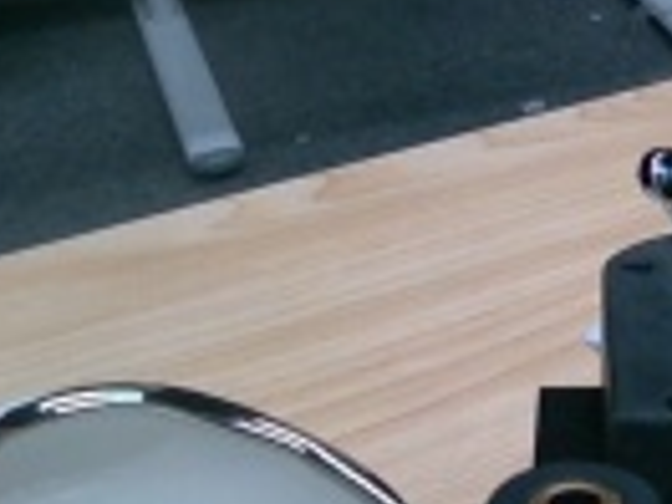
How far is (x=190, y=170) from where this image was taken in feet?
4.83

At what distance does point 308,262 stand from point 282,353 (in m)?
0.04

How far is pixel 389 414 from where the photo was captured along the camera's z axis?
1.170 ft

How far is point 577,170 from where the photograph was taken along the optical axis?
1.439 ft

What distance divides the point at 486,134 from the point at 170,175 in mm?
1048

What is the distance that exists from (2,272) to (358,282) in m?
0.12

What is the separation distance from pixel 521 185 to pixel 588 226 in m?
0.03

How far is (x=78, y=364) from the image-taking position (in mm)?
382

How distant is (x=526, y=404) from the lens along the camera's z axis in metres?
0.35

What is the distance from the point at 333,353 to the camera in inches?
14.86

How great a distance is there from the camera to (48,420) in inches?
8.66

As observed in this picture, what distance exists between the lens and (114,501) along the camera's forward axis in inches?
9.80

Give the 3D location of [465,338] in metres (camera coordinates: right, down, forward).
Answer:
(0.045, 0.030, 0.378)

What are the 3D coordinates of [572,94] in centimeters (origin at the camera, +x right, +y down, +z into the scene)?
(33.9, -22.6, 155.4)

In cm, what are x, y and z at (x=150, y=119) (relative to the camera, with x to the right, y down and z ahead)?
(-23.2, -17.4, 155.6)

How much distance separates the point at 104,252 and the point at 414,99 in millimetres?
1178

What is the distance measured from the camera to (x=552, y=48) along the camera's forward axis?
5.385 feet
